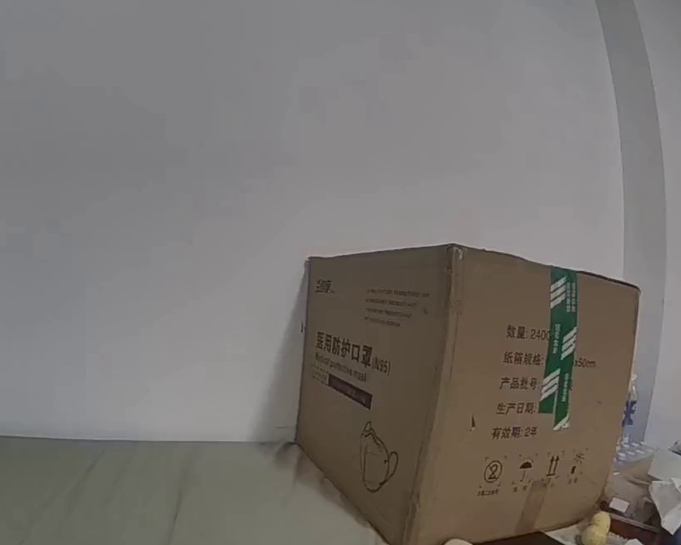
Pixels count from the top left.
Question: What is the depth value of the spot at pixel (177, 268) in cm? Reply in plain English.
Answer: Somewhere near 113.3 centimetres.

Question: Does the spot at pixel (408, 436) appear deeper in the image than the spot at pixel (220, 312)? Reply YES or NO.
Answer: NO.

Question: How far into the scene is the spot at pixel (559, 65), counting from the camera in cm? Reply in plain English.
Answer: About 172.0 centimetres from the camera.

Question: Compare the depth of the spot at pixel (478, 536) and the spot at pixel (60, 130); which is closer to the camera? Reply in plain English.
Answer: That's the spot at pixel (478, 536).

Question: Checking: how far is the spot at pixel (227, 215) from my camera right now in cm? Reply in plain English.
Answer: 119.1 centimetres.

